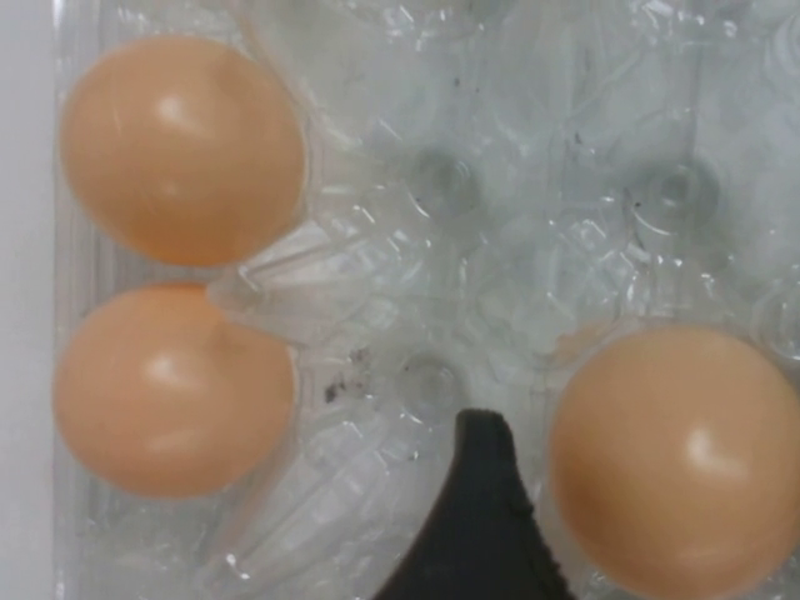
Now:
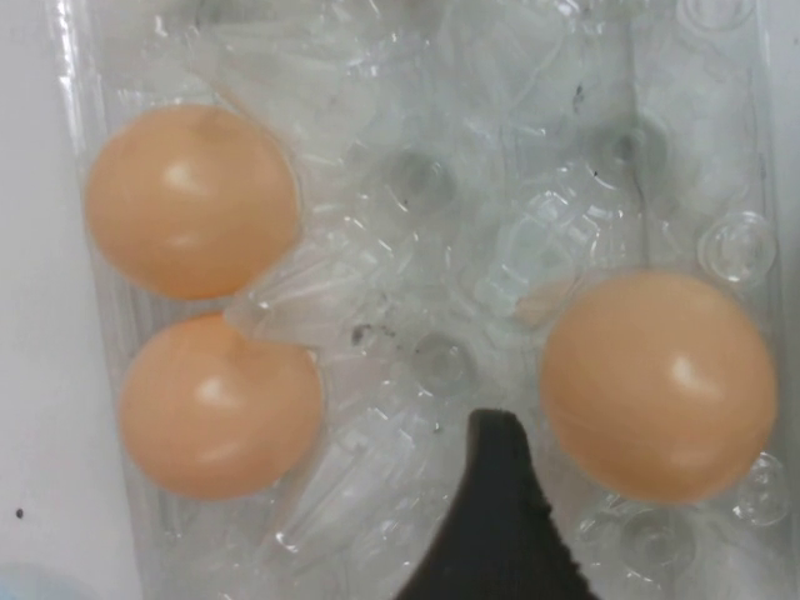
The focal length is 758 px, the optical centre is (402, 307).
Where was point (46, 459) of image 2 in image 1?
out of view
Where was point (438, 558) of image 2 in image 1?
on the gripper
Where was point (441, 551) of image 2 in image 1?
on the gripper
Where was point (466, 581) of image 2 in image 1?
on the gripper
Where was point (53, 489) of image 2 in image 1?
out of view
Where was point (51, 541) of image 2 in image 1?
out of view
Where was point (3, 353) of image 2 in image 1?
out of view
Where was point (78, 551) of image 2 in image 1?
out of view
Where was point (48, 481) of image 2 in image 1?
out of view
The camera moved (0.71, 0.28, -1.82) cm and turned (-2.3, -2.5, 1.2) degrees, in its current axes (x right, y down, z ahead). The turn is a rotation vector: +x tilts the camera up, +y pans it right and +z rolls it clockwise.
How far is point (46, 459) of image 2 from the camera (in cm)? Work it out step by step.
In image 1: out of view, so can't triangulate
Depth ≈ 25.5 cm
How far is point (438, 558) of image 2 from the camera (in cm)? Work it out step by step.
In image 1: it moves with the camera, so can't triangulate
Depth ≈ 7.1 cm
